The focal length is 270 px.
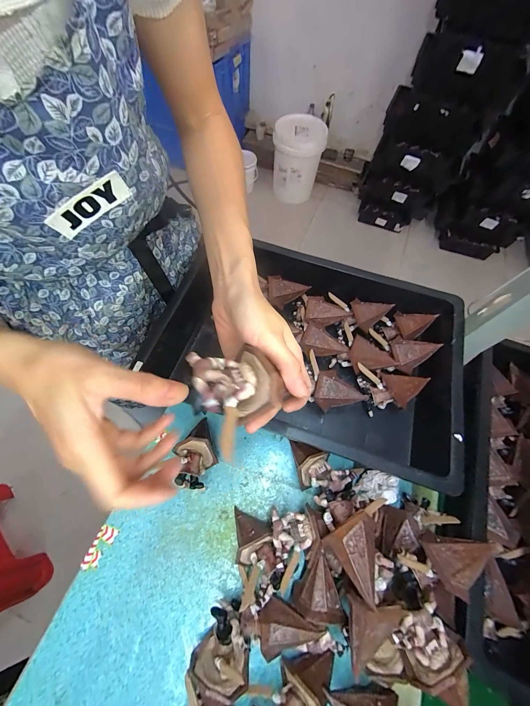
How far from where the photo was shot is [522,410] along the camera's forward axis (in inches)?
18.26

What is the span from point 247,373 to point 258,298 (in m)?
0.07

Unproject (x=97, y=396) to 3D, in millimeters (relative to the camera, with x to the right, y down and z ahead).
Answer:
(-106, 27, 172)

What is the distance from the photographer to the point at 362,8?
45.41 inches

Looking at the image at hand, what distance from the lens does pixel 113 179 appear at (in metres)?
0.21

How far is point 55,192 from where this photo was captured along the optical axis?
18.8cm

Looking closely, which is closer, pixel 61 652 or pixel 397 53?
pixel 61 652

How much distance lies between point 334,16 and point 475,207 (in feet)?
3.57

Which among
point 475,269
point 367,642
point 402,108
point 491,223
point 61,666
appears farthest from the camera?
point 475,269

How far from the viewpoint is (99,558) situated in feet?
1.17

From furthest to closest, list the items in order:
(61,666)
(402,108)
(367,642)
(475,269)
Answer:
(475,269) → (402,108) → (61,666) → (367,642)

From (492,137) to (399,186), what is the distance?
0.39 meters

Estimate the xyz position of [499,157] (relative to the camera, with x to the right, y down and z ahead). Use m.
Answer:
(1.074, -0.896, 1.243)

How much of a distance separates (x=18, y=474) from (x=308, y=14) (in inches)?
97.06

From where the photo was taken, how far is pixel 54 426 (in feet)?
0.56

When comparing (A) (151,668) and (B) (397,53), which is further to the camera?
(B) (397,53)

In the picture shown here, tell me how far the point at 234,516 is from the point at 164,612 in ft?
0.43

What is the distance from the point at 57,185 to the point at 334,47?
5.836ft

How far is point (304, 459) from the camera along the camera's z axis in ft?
1.24

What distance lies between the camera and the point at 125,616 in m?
0.33

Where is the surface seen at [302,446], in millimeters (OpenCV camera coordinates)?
(55, 137, 397)

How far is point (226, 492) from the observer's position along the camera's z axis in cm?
39.9

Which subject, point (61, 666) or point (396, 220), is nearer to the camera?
point (61, 666)
